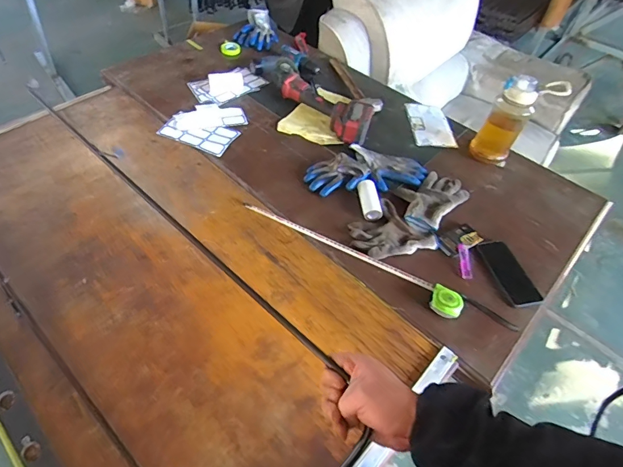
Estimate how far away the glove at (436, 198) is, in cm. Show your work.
Edge pixels: (405, 220), (468, 191)
Physical size parallel to the image plane ≈ 16.7 cm
Size in the image = sqrt((468 - 405)^2 + (220 - 191)^2) = 69 px
Focal length ≈ 410 px
Distance from the camera = focal length * physical size / size in the image = 410 * 16.7 / 69 = 99.2 cm
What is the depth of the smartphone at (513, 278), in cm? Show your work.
Edge pixels: (484, 241), (529, 306)
Physical size parallel to the image plane ≈ 17.1 cm
Size in the image = sqrt((529 - 484)^2 + (306 - 241)^2) = 79 px
Distance from the camera = focal length * physical size / size in the image = 410 * 17.1 / 79 = 88.7 cm
